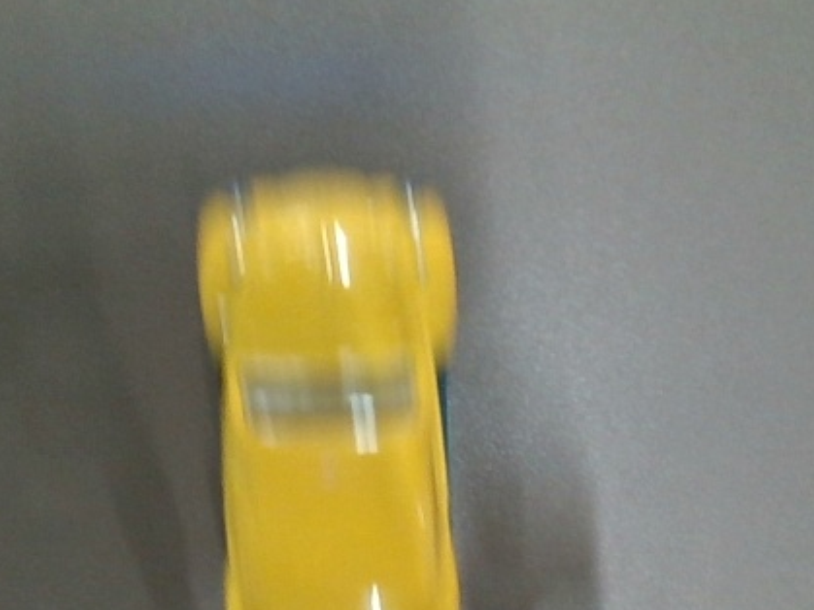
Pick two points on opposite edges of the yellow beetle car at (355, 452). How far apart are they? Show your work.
True size ≈ 3.7 cm
Edge pixels: (222, 454), (445, 452)
Size in the image = √((445 − 222)² + (454 − 452)²) = 223 px
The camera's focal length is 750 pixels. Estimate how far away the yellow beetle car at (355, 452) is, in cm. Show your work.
Distance from the camera = focal length × true size ÷ size in the image = 750 × 3.7 ÷ 223 = 12.4 cm
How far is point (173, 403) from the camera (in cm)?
15.3
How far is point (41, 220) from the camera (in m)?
0.14
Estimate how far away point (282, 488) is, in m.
0.12
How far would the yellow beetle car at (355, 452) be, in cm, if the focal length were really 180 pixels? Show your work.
Distance from the camera = focal length × true size ÷ size in the image = 180 × 3.7 ÷ 223 = 3.0 cm
